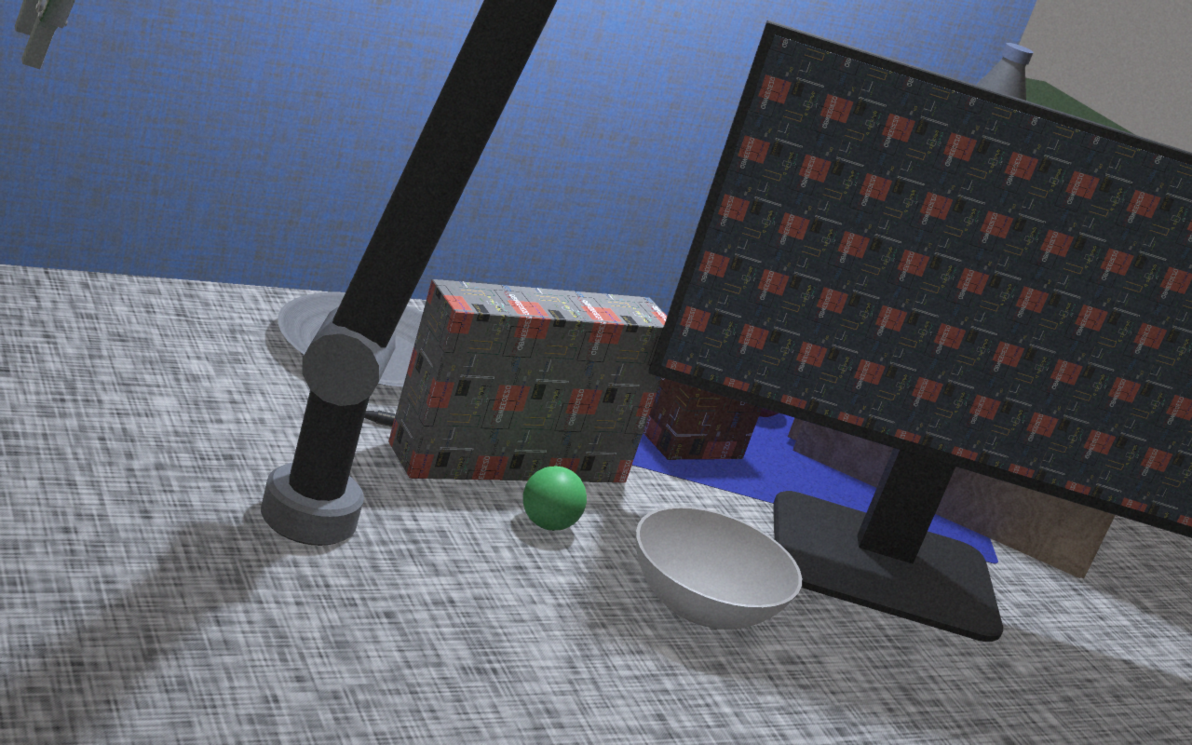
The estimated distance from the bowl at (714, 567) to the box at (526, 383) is 0.8 feet.
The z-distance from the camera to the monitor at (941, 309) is 4.8 feet.
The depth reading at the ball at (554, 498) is 4.7 feet.
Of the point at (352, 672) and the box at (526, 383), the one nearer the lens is the point at (352, 672).
